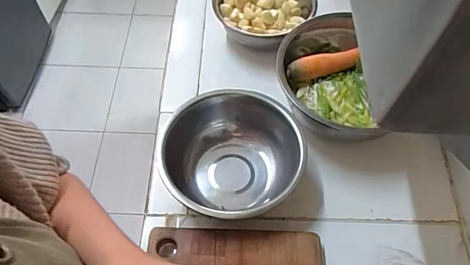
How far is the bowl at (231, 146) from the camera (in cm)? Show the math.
Opposite edges: (156, 155), (306, 155)
Real size ≈ 21.3 cm
Size in pixels = 306 − 156 = 150 px
Focal length ≈ 360 px
Distance = focal length × real size ÷ size in pixels = 360 × 21.3 ÷ 150 = 51.1 cm
